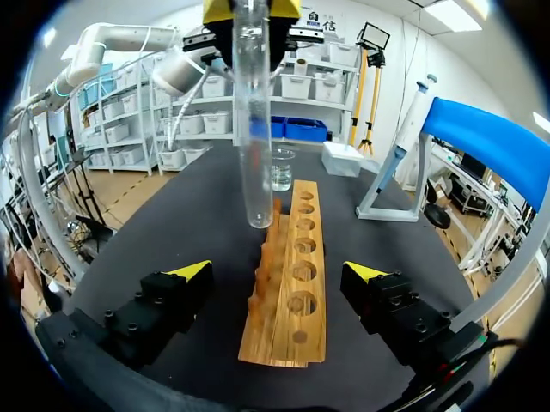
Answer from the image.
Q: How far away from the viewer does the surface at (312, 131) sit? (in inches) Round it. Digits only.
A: 65
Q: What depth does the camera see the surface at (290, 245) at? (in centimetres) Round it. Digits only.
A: 17
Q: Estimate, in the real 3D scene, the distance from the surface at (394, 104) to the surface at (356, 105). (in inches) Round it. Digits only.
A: 39
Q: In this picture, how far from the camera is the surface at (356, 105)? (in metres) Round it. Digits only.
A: 1.43
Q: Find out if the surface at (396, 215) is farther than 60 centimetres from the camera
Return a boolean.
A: false
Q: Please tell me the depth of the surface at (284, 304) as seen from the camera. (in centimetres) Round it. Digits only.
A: 11
